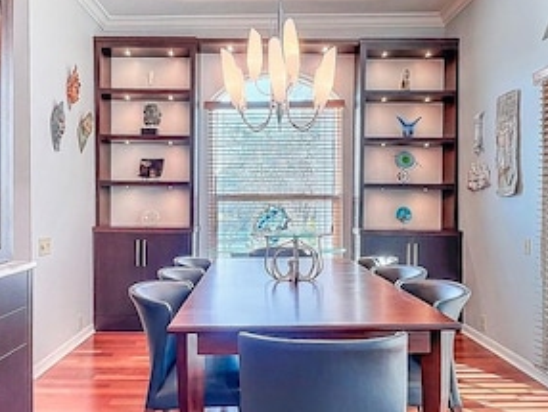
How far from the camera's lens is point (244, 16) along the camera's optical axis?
5485mm

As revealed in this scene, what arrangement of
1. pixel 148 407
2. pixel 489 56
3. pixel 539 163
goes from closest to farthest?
pixel 148 407 → pixel 539 163 → pixel 489 56

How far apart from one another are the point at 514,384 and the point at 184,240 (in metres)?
2.92

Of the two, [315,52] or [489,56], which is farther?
[315,52]

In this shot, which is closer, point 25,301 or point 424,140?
point 25,301

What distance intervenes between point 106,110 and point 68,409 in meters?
3.07

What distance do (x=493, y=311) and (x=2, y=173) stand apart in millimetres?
3713

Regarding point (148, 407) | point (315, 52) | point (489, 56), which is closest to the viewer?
point (148, 407)

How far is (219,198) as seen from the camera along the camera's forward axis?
5.69 m

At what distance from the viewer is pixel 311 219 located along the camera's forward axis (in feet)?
18.7

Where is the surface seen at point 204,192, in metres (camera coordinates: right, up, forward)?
(-0.71, 0.14, 5.69)

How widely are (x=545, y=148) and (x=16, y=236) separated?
11.6ft

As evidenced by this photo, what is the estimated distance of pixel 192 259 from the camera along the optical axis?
3.91m

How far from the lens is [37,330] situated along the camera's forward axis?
3.88 metres

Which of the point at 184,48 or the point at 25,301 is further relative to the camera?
the point at 184,48

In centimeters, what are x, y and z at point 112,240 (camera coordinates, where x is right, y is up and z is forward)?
(-150, -31, 518)

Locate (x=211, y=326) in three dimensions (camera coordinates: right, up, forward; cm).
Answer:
(-20, -39, 183)

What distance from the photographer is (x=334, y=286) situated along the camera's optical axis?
267 cm

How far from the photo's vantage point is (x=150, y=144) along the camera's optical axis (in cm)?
559

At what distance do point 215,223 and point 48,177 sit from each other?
1944 mm

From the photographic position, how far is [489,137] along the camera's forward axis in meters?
4.66

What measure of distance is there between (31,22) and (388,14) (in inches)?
129

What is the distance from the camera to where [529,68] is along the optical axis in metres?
3.97
